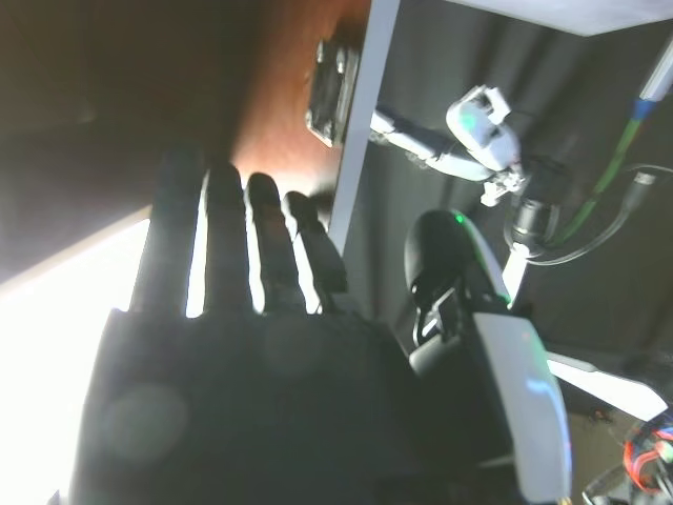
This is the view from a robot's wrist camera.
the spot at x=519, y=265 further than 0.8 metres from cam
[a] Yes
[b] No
[b] No
